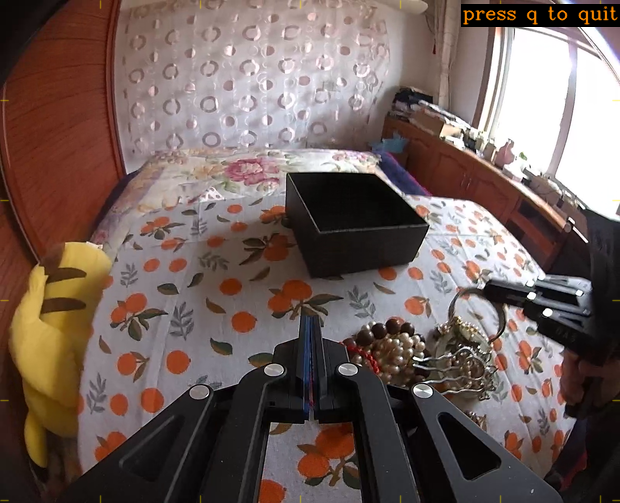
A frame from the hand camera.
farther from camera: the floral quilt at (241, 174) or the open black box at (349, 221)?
floral quilt
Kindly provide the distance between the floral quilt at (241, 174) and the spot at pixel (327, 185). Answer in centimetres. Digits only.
84.2
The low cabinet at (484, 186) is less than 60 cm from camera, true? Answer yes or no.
no
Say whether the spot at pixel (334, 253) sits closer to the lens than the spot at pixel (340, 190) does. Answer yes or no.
yes
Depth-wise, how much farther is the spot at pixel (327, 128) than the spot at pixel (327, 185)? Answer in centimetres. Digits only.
160.2
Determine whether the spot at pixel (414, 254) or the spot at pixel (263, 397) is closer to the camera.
spot at pixel (263, 397)
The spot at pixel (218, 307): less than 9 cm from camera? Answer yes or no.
no
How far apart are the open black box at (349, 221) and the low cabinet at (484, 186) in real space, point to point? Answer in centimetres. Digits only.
138.7
